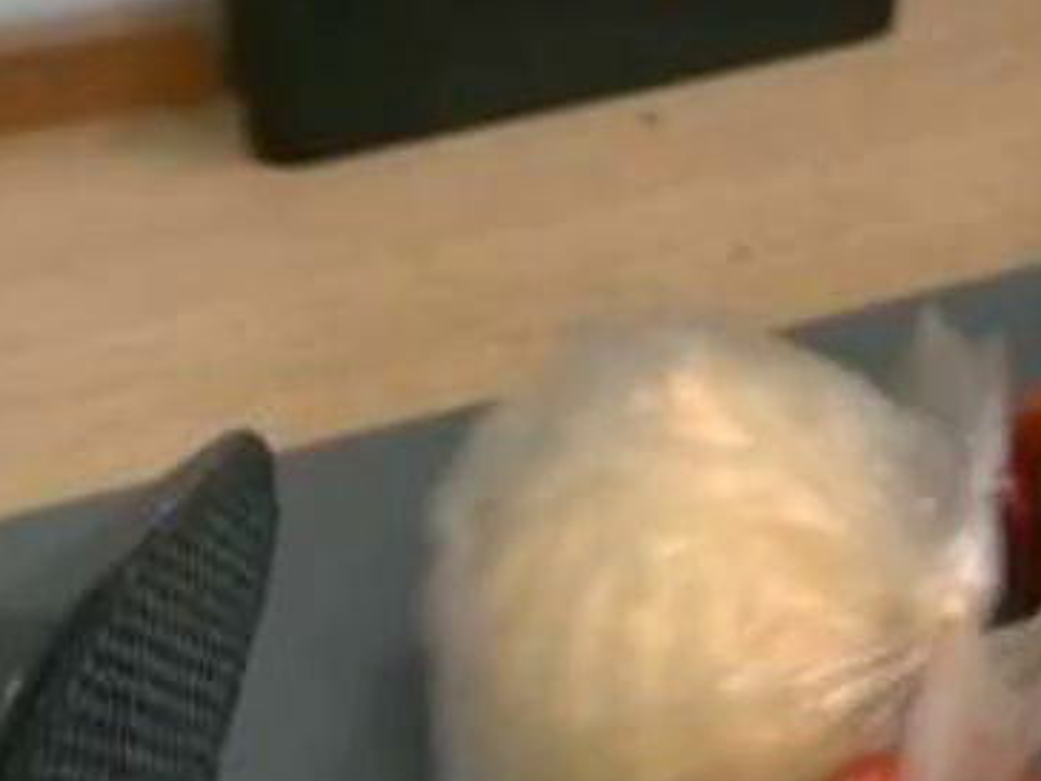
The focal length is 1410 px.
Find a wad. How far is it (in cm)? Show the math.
Pixel: (667, 639)
Opposite edges: (421, 613), (988, 613)
Apparent span = 988 − 421 = 567 px
Real span ≈ 9.4 cm
Distance = focal length × real span / apparent span = 1410 × 9.4 / 567 = 23.4 cm
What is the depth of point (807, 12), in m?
0.497
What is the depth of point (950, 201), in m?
0.401
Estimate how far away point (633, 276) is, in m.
0.377
